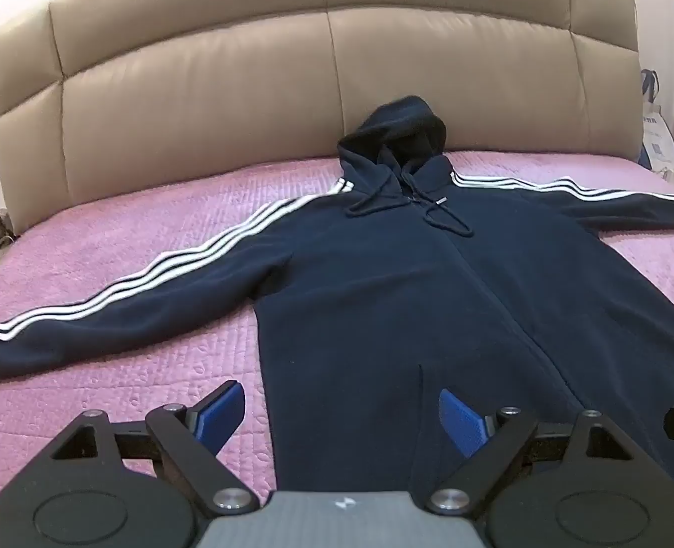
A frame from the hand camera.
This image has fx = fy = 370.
I'm checking: pixel (x=268, y=6) further than 20 inches from the camera?
yes
Okay, pixel (x=627, y=298) versus pixel (x=278, y=75): which one's closer to the camera?
Between pixel (x=627, y=298) and pixel (x=278, y=75), the lens is nearest to pixel (x=627, y=298).
Can you tell how far pixel (x=237, y=102) is from the camera?
The distance between the lens and pixel (x=237, y=102) is 27.0 inches.
Is pixel (x=410, y=299) at a shallower depth than pixel (x=570, y=357)?
no
distance camera pixel (x=338, y=287)
From the viewpoint of this photo, pixel (x=338, y=287) is 15.8 inches away.
